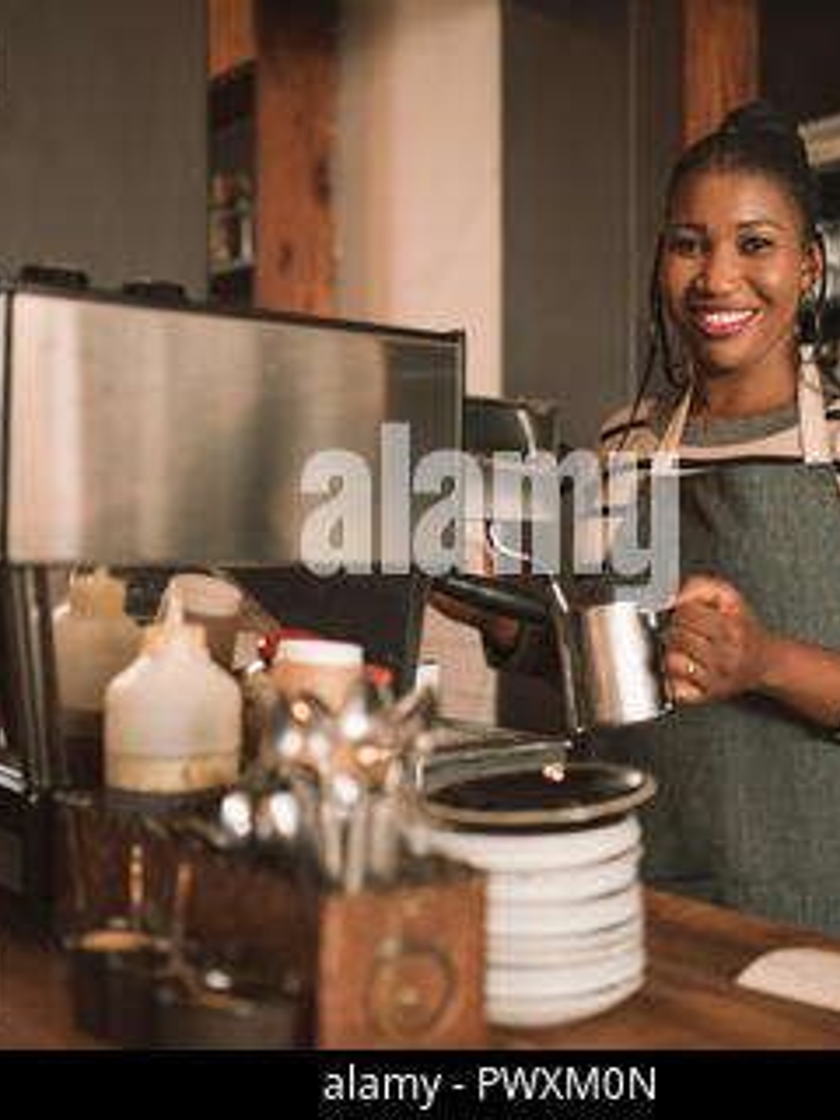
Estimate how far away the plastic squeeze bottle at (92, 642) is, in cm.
103.4
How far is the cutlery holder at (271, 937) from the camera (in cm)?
74.2
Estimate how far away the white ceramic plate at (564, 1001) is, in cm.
80.9
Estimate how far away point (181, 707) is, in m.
0.95
